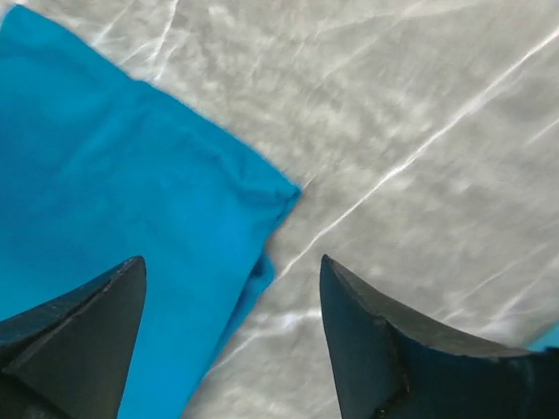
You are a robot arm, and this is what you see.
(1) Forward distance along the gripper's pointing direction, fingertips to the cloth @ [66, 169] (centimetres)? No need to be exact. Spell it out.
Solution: eleven centimetres
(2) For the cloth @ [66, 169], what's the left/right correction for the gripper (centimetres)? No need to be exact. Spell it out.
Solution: eleven centimetres left
